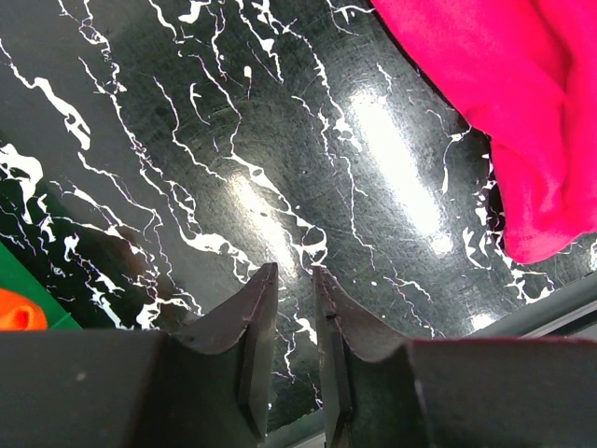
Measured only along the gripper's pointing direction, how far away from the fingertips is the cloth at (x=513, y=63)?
About 13.8cm, forward only.
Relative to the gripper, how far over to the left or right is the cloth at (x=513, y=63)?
Best guess: 13.1cm right.
